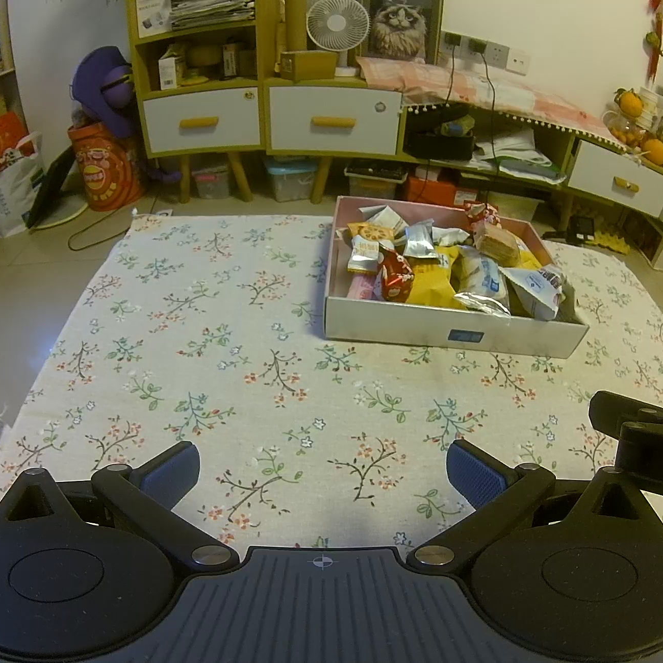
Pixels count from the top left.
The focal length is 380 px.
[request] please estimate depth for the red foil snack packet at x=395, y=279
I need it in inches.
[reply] 12.1 inches
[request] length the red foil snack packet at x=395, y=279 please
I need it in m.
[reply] 0.044 meters
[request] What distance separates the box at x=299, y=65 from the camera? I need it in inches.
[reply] 31.7 inches
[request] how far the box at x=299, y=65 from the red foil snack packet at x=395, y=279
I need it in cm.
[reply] 87.2 centimeters
